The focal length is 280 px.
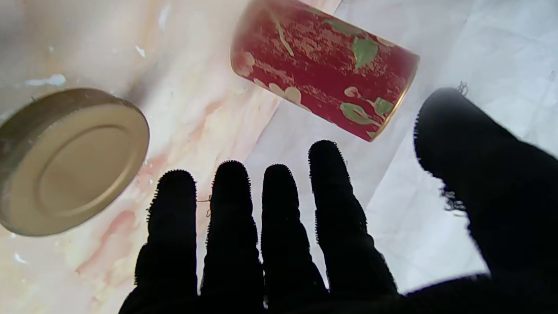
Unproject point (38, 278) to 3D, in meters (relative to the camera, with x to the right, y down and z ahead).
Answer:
(-0.180, 0.091, 0.207)

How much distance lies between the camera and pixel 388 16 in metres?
0.574

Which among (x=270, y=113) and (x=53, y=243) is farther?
(x=270, y=113)

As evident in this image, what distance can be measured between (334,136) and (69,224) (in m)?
0.427

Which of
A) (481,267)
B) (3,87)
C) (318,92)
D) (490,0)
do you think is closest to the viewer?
(3,87)

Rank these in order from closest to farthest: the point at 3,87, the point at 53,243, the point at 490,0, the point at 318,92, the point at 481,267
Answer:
1. the point at 3,87
2. the point at 53,243
3. the point at 318,92
4. the point at 481,267
5. the point at 490,0

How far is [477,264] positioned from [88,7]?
0.549 metres

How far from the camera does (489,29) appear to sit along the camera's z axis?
542mm

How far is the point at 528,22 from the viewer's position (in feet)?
1.730

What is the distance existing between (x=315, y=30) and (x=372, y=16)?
1.326 ft

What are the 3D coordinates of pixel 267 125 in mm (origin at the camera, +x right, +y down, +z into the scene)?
(-24, -63, 550)

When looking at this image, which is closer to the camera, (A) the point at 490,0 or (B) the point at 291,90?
(B) the point at 291,90

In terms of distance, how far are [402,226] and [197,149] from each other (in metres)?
0.342

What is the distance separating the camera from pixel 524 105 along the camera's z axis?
1.584 ft

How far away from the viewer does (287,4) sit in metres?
0.270

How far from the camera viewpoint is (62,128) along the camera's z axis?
5.38 inches

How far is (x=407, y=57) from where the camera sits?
0.249m

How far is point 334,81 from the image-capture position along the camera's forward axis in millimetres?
254

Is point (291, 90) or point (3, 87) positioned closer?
point (3, 87)

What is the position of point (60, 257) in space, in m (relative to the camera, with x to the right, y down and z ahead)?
(-0.171, 0.079, 0.216)

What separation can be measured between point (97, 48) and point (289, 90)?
0.551 ft

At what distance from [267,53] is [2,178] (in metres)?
0.215

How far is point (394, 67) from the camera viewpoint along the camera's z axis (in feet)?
0.798
